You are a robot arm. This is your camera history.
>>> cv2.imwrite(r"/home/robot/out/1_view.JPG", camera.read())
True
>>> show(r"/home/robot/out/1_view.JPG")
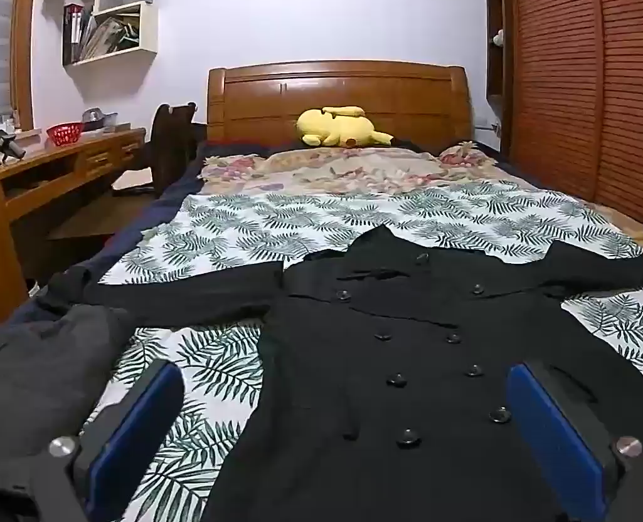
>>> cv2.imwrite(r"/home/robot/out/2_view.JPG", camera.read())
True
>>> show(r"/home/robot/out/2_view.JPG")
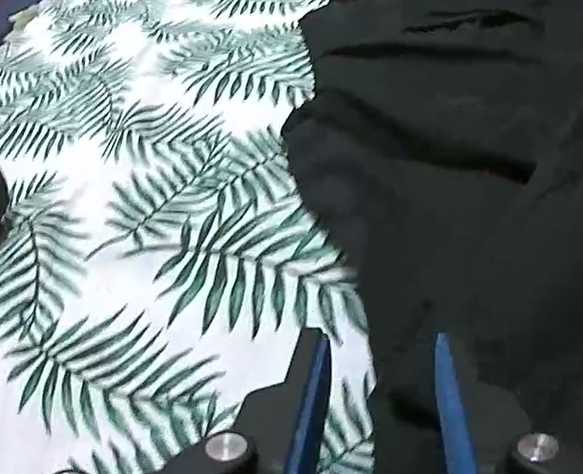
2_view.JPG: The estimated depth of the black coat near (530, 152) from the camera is 0.28 meters.
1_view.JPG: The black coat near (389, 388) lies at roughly 0.41 meters from the camera.
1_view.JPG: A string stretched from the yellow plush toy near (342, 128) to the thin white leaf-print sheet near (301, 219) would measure 0.96 meters.
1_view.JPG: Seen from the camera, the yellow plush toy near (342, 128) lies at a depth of 1.81 meters.
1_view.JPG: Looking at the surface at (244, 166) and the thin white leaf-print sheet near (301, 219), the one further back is the surface at (244, 166).
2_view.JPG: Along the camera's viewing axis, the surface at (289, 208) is 0.29 meters out.
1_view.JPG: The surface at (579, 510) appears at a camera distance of 0.06 meters.
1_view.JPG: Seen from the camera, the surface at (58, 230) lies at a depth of 1.31 meters.
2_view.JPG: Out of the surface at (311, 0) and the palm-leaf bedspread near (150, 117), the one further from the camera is the surface at (311, 0).
